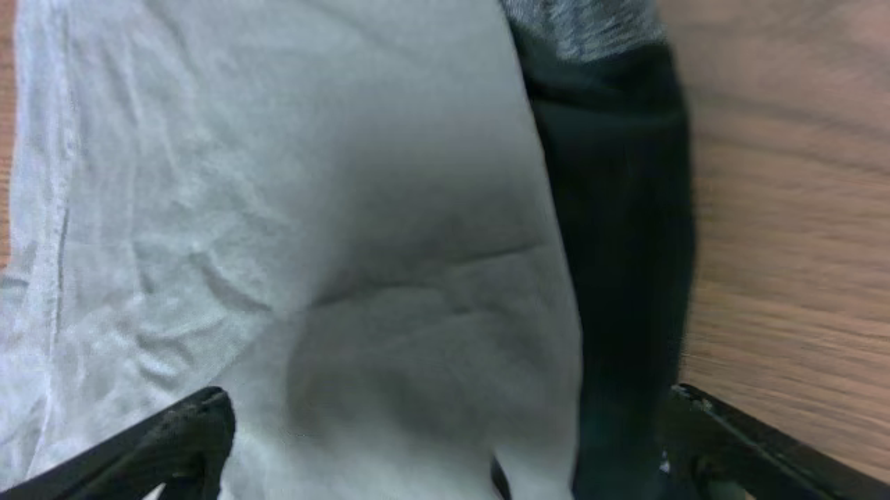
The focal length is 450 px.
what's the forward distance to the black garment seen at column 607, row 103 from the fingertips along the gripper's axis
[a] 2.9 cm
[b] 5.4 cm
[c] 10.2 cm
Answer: [c] 10.2 cm
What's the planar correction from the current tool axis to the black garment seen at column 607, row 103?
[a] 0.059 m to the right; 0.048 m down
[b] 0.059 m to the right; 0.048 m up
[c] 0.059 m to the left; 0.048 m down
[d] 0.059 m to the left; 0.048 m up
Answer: [b] 0.059 m to the right; 0.048 m up
